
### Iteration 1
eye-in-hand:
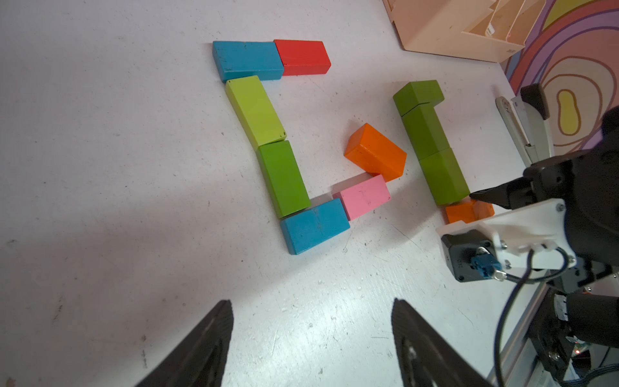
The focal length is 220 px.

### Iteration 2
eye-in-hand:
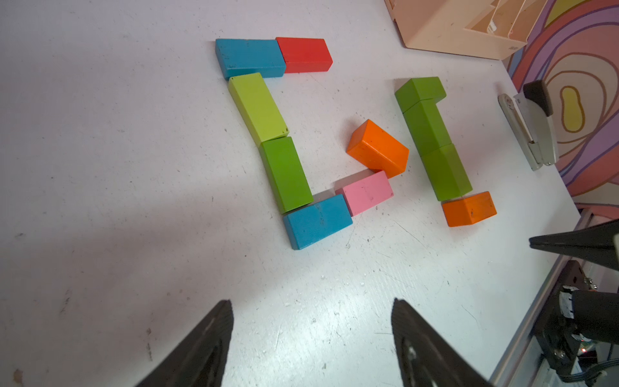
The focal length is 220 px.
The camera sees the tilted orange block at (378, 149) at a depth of 8.7 inches.
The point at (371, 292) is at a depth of 8.3 inches.
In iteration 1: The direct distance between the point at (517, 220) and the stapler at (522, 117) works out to 14.4 inches.
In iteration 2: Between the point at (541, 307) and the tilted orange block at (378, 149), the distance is 14.0 inches.
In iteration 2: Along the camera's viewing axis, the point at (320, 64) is 9.5 inches out.
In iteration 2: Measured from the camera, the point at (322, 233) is 7.4 inches away.
